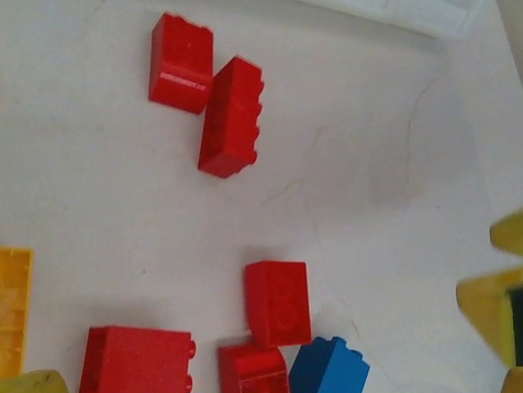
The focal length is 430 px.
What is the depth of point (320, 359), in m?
0.25
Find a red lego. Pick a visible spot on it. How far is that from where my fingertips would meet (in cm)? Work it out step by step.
Where the fingertips would meet: at (283, 391), depth: about 9.4 cm
Red lego: at (181, 44), depth: about 24.2 cm
Forward = object depth - fingertip depth = 24.2 - 9.4 = 14.8 cm
Right of the fingertips: about -5.5 cm
Down from the fingertips: about -13.9 cm
Distance = sqrt(forward^2 + right^2 + down^2) = sqrt(14.8^2 + (-5.5)^2 + (-13.9)^2) = 21.0 cm
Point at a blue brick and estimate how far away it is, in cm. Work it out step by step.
Position in the image: (327, 374)
Edges: (292, 367), (361, 389)
Size in pixels = sqrt((361 - 292)^2 + (389 - 367)^2) = 72 px
Physical size: about 4.3 cm
Distance = focal length * physical size / size in pixels = 430 * 4.3 / 72 = 25.7 cm
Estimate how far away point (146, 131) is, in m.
0.24
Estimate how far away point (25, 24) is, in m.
0.21
